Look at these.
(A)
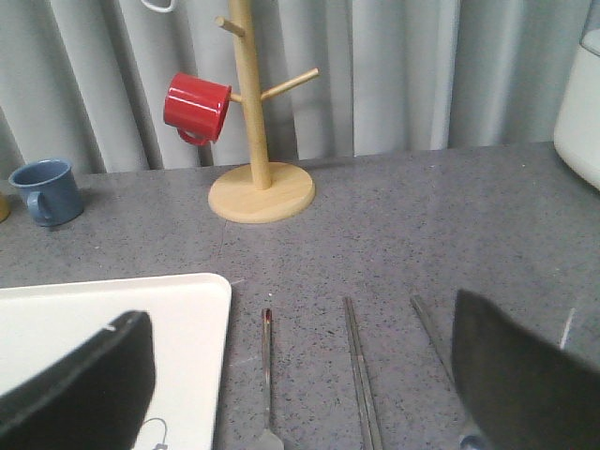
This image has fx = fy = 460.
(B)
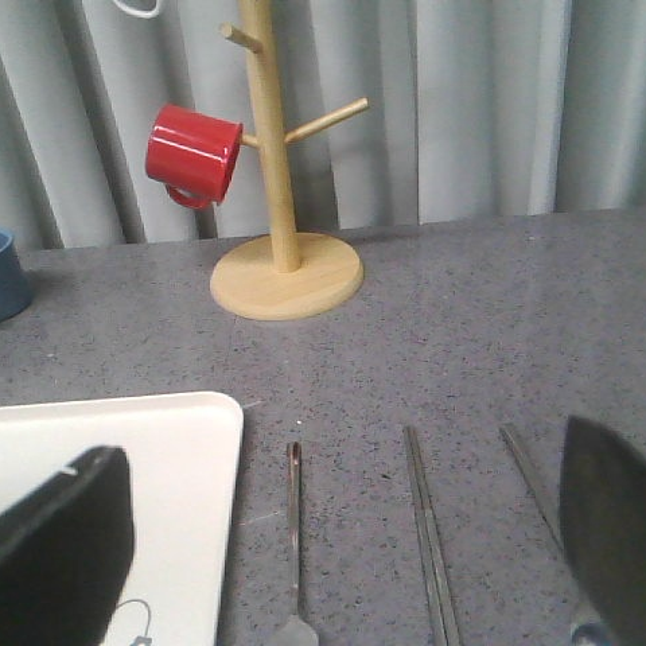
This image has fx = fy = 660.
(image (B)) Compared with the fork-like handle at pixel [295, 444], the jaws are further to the right in the image.
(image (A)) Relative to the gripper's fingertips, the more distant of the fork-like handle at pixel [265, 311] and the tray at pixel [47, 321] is the tray.
